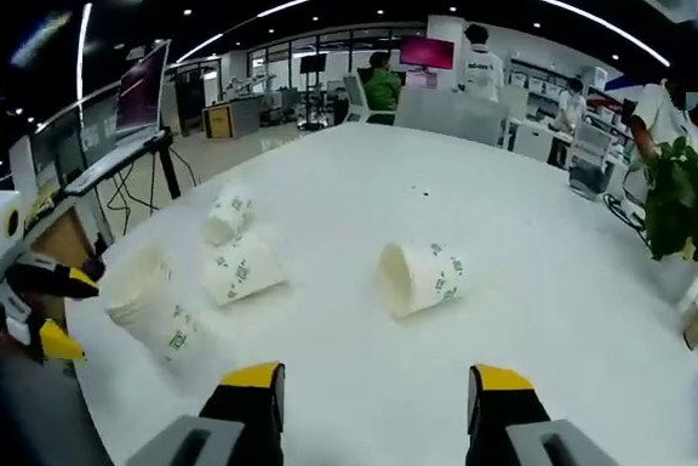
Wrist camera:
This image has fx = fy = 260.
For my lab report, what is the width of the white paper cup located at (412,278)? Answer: 0.059 meters
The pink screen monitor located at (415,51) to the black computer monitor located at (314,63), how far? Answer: 1.895 meters
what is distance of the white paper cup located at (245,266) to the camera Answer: 0.223 meters
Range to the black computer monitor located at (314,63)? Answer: 3.176 meters
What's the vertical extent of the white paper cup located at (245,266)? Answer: 0.064 meters
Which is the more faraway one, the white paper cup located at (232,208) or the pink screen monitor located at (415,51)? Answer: the pink screen monitor
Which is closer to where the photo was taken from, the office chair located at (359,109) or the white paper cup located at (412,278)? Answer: the white paper cup
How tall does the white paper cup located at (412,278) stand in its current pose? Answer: 0.068 meters
